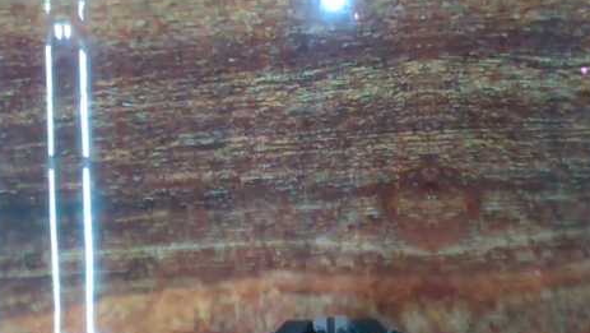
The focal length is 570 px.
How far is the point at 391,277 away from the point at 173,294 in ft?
0.345

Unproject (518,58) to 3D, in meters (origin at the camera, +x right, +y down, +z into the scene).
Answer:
(0.107, -0.052, 0.269)

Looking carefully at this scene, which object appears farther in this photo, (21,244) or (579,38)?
(21,244)

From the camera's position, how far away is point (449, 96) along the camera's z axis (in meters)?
0.273

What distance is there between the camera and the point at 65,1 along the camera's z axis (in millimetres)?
296

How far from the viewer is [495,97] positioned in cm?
27.0

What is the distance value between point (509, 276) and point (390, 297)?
0.187 ft

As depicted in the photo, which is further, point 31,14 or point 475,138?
point 31,14

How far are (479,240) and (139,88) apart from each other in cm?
18.0

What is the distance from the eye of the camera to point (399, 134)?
275mm

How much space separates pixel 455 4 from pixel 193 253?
175mm

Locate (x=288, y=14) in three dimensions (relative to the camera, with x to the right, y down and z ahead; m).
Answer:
(-0.003, -0.074, 0.283)

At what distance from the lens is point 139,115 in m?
0.289

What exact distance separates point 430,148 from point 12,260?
21.0cm

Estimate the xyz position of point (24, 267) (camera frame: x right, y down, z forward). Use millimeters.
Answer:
(-131, 49, 292)

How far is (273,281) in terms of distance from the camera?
0.913 feet

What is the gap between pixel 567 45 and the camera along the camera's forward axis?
26.7 cm

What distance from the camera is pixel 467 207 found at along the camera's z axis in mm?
269

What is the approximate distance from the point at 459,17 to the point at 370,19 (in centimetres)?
4.3

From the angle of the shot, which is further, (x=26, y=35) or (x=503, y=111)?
(x=26, y=35)

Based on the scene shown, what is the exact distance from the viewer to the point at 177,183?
286mm
